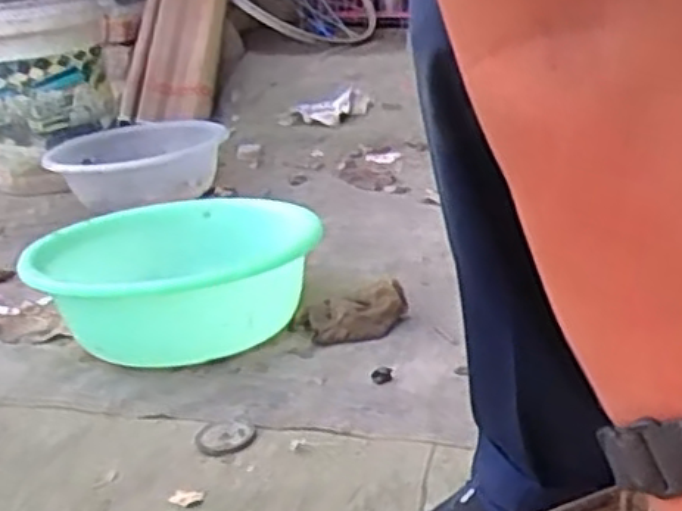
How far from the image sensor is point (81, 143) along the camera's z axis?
1792 mm

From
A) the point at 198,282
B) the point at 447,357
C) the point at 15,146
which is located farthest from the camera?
the point at 15,146

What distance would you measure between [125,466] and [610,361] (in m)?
0.68

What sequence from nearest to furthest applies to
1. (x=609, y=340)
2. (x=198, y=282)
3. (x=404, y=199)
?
(x=609, y=340) → (x=198, y=282) → (x=404, y=199)

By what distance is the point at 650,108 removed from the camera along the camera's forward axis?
0.25 m

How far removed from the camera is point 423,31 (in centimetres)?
43.0

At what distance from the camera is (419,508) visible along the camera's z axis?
80.0 centimetres

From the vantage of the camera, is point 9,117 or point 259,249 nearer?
point 259,249

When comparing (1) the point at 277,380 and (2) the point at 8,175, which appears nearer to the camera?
(1) the point at 277,380

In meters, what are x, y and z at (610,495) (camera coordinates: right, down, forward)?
(0.159, 0.141, 0.514)

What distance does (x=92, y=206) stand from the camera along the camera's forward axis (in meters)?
1.67

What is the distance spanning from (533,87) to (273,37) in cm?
230.6

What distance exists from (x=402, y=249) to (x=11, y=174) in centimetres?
90.5

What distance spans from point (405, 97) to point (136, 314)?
121.8cm

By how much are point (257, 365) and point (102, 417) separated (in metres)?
0.18

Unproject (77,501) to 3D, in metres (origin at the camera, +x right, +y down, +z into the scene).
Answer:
(-0.233, 0.220, 0.827)

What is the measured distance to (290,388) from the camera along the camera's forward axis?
39.64 inches

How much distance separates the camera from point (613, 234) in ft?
0.85

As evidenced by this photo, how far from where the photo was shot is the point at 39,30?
1708mm

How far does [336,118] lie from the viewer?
7.000 feet

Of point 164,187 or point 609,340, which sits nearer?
point 609,340

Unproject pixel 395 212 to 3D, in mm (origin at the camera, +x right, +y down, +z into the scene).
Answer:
(95, -72, 1572)

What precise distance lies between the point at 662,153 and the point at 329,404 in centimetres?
74.3
